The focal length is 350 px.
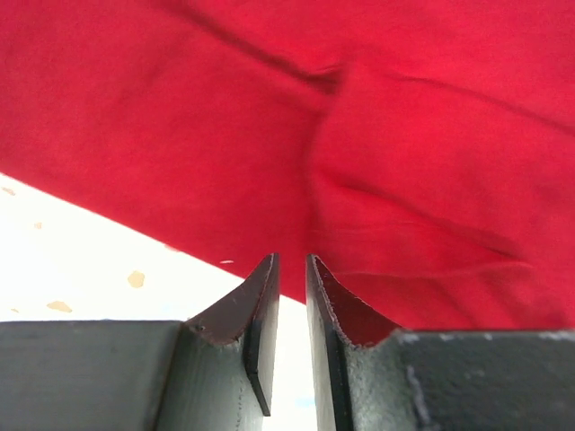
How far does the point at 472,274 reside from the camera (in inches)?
7.26

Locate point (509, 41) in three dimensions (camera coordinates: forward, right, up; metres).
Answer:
(0.152, 0.094, 0.078)

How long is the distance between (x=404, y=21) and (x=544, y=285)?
0.501ft

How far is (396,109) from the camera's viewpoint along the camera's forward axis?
165 mm

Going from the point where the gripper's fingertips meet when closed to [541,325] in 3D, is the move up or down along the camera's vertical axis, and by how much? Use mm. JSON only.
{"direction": "down", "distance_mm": 40}

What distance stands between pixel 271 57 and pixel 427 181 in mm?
94

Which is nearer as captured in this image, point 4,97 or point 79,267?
point 4,97

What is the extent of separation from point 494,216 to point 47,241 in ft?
0.82

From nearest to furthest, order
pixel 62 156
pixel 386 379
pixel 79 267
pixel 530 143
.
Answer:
pixel 386 379 → pixel 530 143 → pixel 62 156 → pixel 79 267

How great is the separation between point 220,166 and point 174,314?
99mm

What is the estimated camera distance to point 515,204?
6.84 inches

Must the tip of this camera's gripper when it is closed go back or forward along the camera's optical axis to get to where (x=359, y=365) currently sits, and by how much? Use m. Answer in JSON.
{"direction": "back", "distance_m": 0.105}

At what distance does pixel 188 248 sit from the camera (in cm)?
19.7

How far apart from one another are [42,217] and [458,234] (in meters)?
0.23

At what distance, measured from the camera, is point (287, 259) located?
0.636 feet

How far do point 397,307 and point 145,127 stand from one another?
0.17m

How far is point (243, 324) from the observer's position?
76mm

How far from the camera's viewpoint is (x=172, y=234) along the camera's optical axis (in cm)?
19.5

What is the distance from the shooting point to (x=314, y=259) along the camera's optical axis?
0.14m

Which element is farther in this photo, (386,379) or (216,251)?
(216,251)

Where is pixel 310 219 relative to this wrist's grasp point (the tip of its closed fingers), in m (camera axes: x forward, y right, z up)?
(0.035, 0.010, 0.019)

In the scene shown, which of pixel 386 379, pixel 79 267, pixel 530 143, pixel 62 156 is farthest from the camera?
pixel 79 267

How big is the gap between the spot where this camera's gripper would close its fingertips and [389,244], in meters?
0.05

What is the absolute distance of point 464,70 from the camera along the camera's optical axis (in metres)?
0.16

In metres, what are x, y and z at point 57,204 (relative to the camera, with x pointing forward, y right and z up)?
(0.199, -0.134, 0.010)

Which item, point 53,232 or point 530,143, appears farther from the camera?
point 53,232

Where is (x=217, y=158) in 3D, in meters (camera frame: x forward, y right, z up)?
(0.179, -0.039, 0.032)
